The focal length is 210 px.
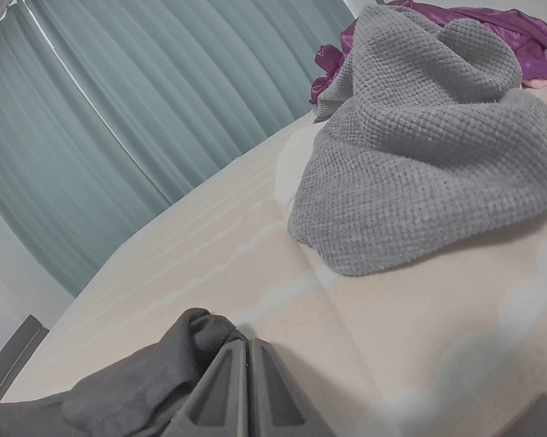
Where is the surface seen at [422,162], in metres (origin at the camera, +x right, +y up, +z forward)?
(0.068, 0.026, 0.087)

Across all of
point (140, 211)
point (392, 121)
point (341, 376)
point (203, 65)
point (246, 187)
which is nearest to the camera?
point (341, 376)

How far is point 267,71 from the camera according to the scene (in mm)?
1176

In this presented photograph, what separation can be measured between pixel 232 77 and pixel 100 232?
153.0 centimetres

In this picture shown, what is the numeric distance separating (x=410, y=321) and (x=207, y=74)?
1.461 m

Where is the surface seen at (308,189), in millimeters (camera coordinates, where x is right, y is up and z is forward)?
(24, 19, 142)

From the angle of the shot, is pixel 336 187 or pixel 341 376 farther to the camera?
pixel 336 187

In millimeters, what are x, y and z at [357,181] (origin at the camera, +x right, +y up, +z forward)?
(44, 19, 110)

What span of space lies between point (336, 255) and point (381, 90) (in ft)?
0.295

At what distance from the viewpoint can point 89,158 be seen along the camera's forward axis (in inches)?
45.65

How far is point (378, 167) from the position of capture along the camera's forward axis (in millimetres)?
100

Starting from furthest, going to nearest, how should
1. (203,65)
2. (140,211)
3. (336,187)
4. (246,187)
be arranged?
(140,211) → (203,65) → (246,187) → (336,187)

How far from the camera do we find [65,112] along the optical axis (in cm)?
98.7

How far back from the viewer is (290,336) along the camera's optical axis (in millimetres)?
92

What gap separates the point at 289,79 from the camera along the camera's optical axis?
1216mm

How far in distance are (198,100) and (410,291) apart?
142.5cm

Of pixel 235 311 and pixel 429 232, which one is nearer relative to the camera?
pixel 429 232

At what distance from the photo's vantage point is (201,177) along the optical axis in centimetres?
135.3

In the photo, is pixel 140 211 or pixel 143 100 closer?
pixel 143 100

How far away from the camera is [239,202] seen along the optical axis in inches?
12.52

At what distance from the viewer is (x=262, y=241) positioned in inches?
7.25

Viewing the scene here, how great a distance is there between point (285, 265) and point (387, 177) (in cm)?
8.1
